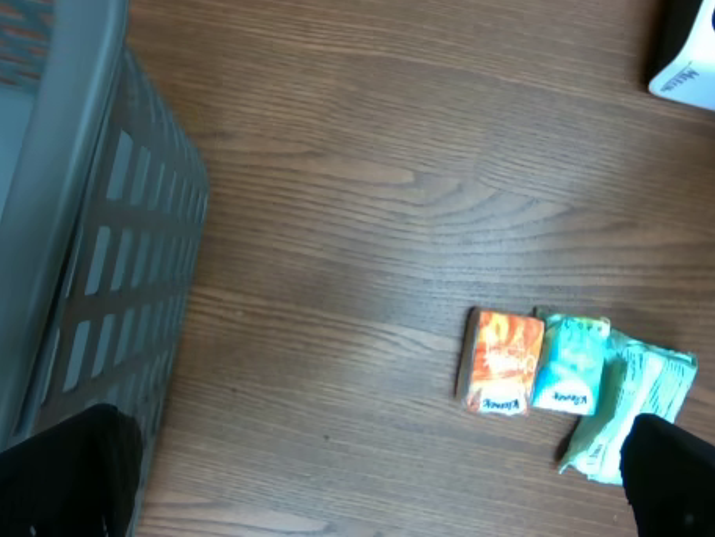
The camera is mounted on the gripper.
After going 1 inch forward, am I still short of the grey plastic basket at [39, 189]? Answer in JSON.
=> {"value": true}
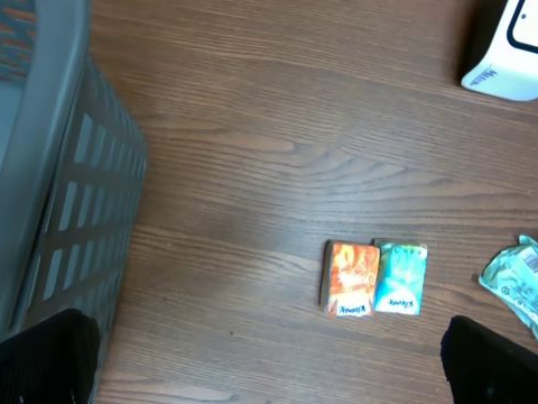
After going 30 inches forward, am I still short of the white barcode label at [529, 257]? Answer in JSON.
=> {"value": false}
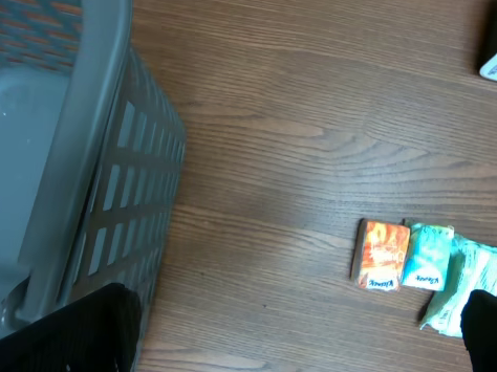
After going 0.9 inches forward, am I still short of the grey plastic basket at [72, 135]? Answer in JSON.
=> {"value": true}
